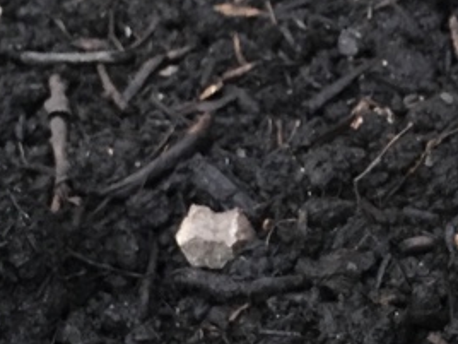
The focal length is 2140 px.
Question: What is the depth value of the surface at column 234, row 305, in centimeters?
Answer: approx. 75.1 centimeters

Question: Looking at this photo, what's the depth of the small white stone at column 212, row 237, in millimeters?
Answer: approx. 770 millimeters

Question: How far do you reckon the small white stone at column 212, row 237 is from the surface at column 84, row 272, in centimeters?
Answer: approx. 4.7 centimeters

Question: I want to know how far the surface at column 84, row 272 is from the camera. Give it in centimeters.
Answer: approx. 76.6 centimeters

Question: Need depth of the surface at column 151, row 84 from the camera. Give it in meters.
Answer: approx. 0.842 meters

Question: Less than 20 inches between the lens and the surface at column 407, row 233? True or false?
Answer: false

